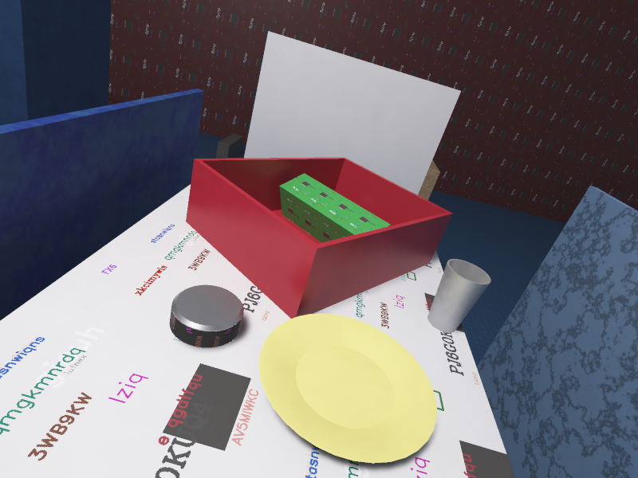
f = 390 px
Give the depth of the plate at (348,388) relative to the camera. Report lengths in centimeters. Leave out the unit. -> 45.5
I need to know which is nearer the camera, the can at (206,316) or the cup at (457,294). -> can
What distance is the spot at (247,295) from the camera at? Report lengths in centimeters. Leave out the unit. -> 56.2
